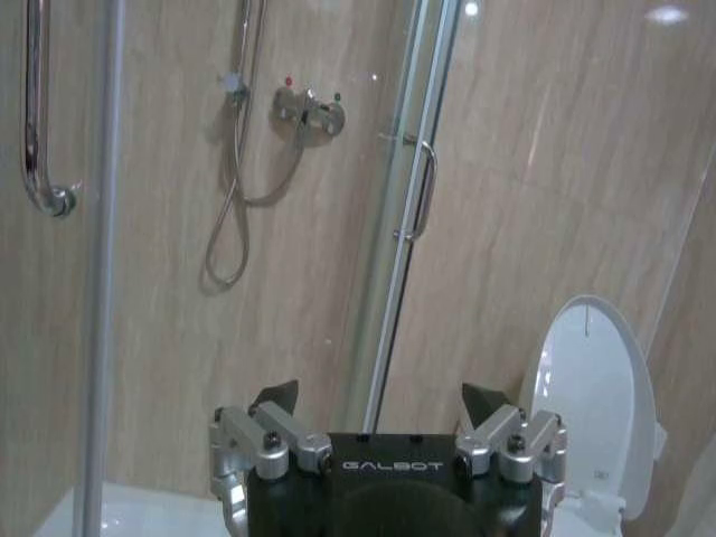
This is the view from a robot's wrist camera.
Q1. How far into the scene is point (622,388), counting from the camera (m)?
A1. Roughly 1.058 meters

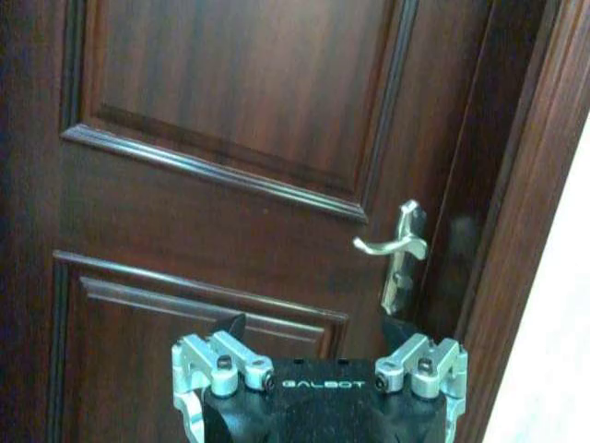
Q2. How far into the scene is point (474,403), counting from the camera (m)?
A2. Roughly 0.427 meters

